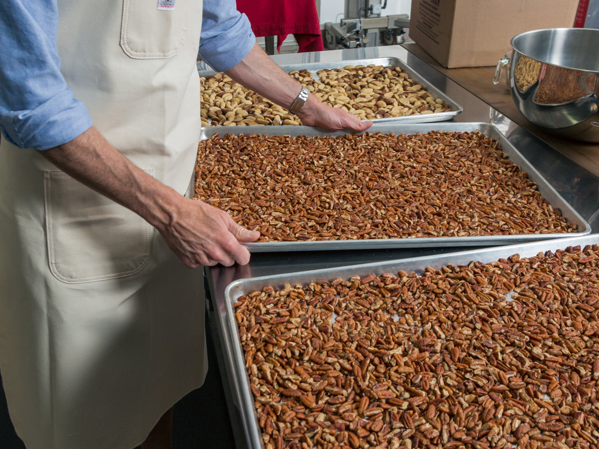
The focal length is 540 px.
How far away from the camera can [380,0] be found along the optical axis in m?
4.74

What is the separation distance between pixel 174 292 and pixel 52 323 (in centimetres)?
26

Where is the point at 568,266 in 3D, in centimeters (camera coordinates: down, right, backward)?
(8, 53, -106)

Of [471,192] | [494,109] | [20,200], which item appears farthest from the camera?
[494,109]

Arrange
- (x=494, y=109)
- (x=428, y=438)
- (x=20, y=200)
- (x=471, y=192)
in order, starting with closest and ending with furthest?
(x=428, y=438)
(x=20, y=200)
(x=471, y=192)
(x=494, y=109)

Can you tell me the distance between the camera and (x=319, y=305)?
96cm

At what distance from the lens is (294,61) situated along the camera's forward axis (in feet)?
7.19

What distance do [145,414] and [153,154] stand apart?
0.65 metres

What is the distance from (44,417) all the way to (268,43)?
270 cm

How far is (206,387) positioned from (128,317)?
3.26 ft

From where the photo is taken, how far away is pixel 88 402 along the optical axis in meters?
1.18

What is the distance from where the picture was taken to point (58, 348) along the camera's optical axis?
1100 mm

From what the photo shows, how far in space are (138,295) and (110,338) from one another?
11 centimetres

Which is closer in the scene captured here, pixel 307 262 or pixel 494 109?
pixel 307 262

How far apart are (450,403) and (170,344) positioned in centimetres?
72

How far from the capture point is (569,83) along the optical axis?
1.37m

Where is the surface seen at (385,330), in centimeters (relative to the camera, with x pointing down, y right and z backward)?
(18, 15, -92)

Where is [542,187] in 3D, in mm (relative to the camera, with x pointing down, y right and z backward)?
(-88, 573, -1281)

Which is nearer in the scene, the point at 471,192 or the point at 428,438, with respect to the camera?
the point at 428,438

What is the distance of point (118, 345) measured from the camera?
118cm

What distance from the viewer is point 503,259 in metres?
1.07

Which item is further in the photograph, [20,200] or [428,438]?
[20,200]

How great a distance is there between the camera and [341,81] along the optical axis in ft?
6.47
